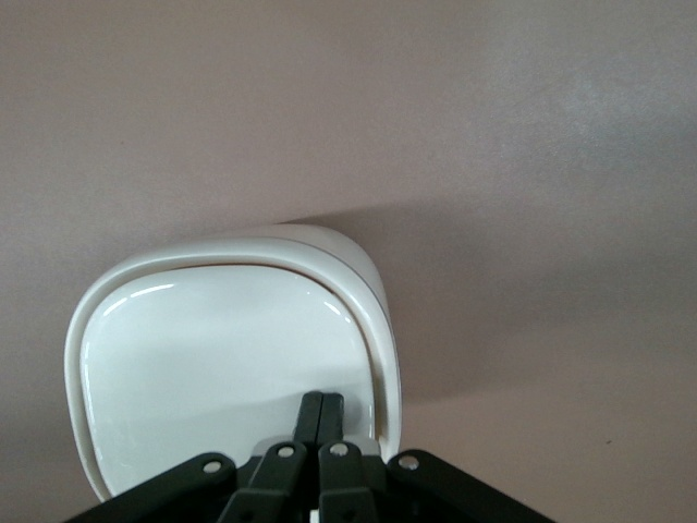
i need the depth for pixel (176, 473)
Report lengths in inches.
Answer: approximately 3.9 inches
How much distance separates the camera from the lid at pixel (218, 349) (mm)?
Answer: approximately 151 millimetres
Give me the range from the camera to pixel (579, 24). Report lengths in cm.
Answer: approximately 25.1 centimetres
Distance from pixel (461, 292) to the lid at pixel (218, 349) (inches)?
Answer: approximately 7.1 inches
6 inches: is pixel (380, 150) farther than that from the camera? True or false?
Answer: true
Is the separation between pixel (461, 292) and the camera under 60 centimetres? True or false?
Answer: true
